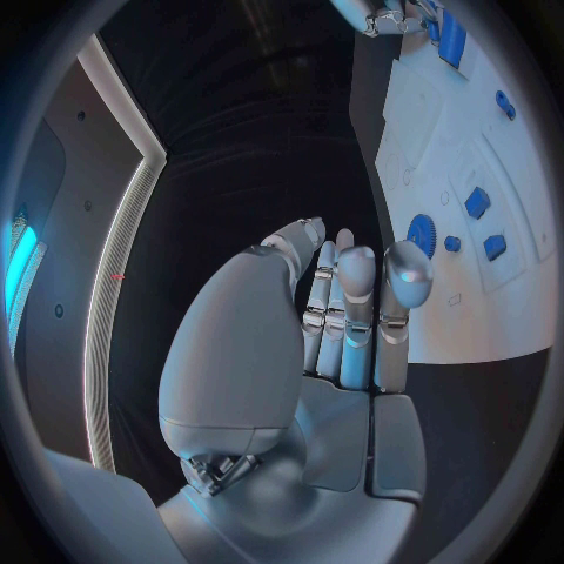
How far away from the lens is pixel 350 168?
745 millimetres

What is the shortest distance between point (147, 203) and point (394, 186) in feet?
5.540

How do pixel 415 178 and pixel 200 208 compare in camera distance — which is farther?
pixel 200 208

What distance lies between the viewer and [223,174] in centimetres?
90.1

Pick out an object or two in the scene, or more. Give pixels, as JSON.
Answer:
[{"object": "board", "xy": [469, 313]}]

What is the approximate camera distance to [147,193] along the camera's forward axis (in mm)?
1047

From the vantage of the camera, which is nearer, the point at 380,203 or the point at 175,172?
the point at 380,203

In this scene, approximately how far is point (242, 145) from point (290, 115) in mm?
386

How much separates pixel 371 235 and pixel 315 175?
1.265 ft

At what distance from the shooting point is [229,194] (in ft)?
2.786

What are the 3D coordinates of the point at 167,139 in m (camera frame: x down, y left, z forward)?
(-1.130, 1.154, 1.077)

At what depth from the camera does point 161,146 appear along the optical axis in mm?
1086

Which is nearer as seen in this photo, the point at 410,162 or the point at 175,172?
the point at 410,162

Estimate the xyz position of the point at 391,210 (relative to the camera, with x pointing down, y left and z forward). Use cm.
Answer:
(-11.8, -22.0, 27.3)

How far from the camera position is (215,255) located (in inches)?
30.27

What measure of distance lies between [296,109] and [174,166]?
1089mm

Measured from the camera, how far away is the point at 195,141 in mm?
1064

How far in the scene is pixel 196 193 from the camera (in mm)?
914
